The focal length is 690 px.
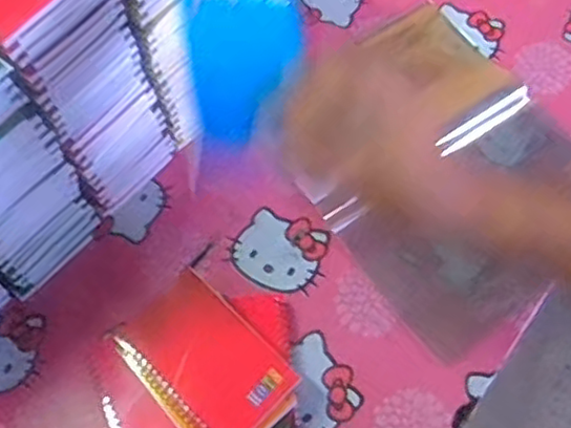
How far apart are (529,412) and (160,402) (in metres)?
1.130

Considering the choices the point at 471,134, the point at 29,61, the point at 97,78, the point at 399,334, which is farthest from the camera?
the point at 471,134

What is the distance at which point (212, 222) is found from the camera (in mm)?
647

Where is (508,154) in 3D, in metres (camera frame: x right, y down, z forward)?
(0.223, -0.059, 0.674)

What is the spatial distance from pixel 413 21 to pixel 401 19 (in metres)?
0.013

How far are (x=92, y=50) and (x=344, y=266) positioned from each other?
0.284 meters

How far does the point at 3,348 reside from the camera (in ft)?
1.972

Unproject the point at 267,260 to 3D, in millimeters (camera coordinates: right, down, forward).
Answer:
(-16, 42, 628)

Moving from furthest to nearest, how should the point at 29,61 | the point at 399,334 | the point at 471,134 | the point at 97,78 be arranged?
the point at 471,134 > the point at 399,334 > the point at 97,78 > the point at 29,61

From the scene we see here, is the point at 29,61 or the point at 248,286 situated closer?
the point at 29,61

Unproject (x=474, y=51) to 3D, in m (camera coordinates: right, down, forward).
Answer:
(0.205, -0.175, 0.725)

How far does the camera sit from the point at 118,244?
0.638 m

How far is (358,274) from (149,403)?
0.210 m

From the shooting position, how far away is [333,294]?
61.6 centimetres

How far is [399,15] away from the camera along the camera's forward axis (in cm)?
74.5

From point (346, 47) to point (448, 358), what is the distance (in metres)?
0.341

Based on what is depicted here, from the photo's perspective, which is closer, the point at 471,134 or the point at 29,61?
the point at 29,61

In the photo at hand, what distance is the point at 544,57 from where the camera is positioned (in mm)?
719

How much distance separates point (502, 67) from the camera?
71.8 cm

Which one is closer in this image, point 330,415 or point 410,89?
point 330,415

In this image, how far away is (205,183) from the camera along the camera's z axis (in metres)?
0.666

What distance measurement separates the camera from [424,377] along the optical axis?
1.909 ft

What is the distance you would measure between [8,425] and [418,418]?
33.4 centimetres
